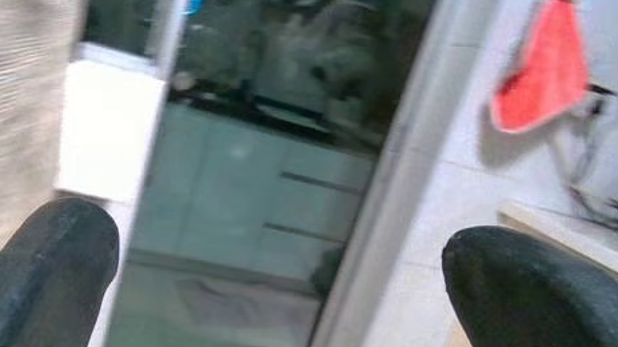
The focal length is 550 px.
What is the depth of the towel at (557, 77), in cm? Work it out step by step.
True size ≈ 13.7 cm
Opposite edges: (522, 59), (585, 92)
Size in pixels = √((585 - 522)² + (92 - 59)²) = 71 px
Distance from the camera = focal length · true size / size in pixels = 550 · 13.7 / 71 = 106.1 cm
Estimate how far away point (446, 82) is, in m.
1.16
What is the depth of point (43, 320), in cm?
7.1
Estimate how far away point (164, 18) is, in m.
1.01
